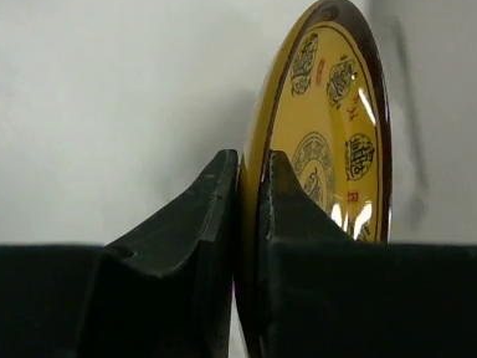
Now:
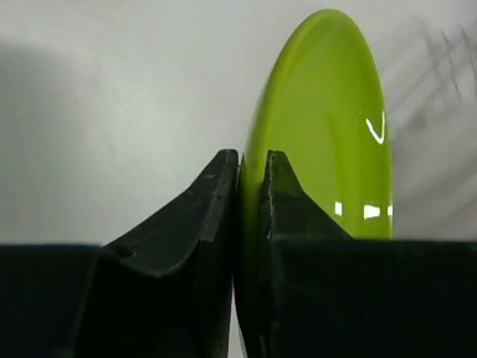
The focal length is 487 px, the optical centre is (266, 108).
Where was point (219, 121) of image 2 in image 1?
[138, 125]
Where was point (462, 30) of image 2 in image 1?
hidden
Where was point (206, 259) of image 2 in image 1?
on the gripper
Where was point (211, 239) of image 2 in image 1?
on the gripper
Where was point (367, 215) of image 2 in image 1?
hidden
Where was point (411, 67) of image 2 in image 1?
hidden
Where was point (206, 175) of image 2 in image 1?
on the gripper
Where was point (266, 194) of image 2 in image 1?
on the gripper
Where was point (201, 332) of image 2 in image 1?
on the gripper
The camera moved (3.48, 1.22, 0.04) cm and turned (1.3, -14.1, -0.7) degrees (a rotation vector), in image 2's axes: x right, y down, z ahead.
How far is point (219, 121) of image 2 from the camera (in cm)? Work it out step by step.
Match in image 1: (138, 125)
Lens distortion: small
Corrected for the turn = (138, 125) rotated by (-1.3, 14.1, 0.7) degrees = (260, 135)
Disparity in x = 260 - 219 = 41 px
Pixels from centre = 260 - 266 = -6 px
Depth = (focal length × move right - pixels from centre × move ahead) / disparity = (487 × 3.48 - (-6) × 0.04) / 41 = (1694.76 - (-0.24)) / 41 = 1695 / 41 = 41.3 cm
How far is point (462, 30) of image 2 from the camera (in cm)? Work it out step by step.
Match in image 1: hidden, so can't triangulate
Estimated depth ≈ 73.0 cm
